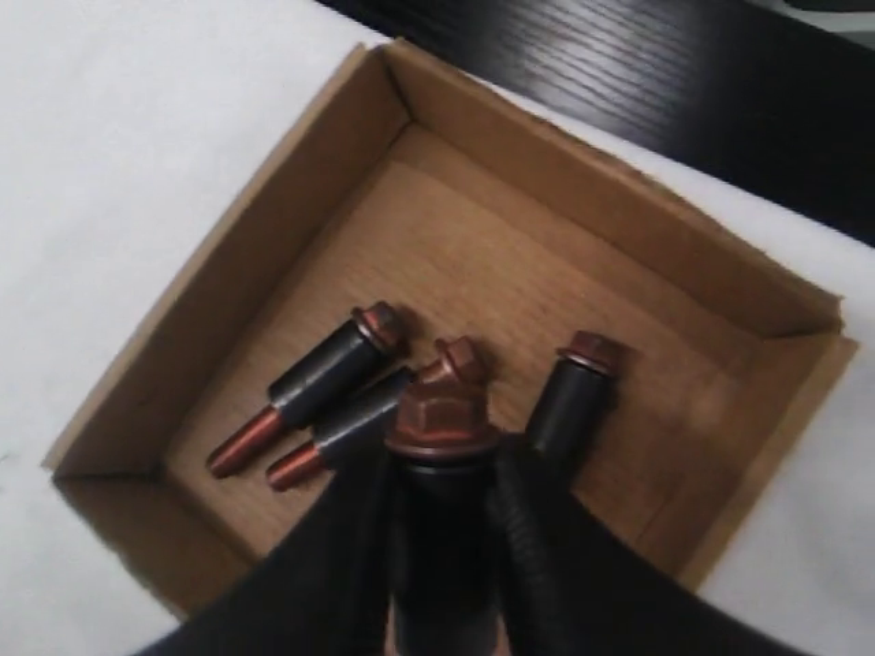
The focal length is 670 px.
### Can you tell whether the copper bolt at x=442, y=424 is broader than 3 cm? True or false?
false

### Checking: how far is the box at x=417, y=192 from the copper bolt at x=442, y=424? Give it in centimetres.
14.6 cm

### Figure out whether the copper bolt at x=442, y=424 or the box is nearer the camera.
the copper bolt

